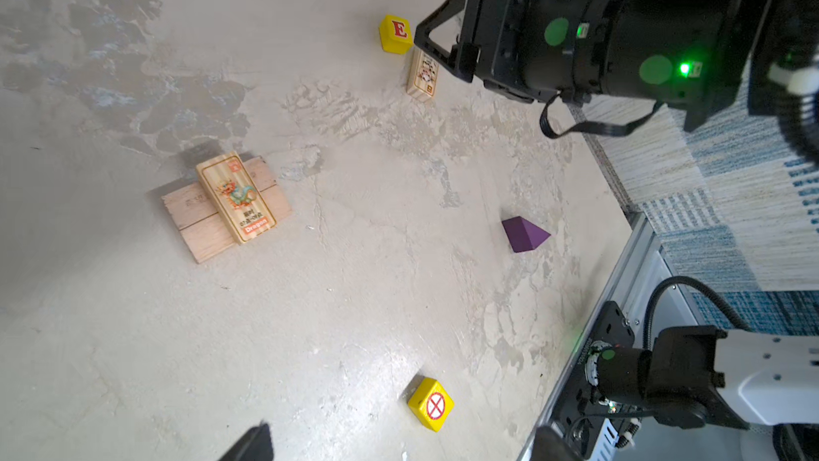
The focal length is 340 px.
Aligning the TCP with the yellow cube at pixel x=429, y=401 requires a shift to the right.
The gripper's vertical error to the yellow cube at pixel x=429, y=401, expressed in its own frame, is 0.180 m down.
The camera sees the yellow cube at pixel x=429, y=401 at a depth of 0.296 m.
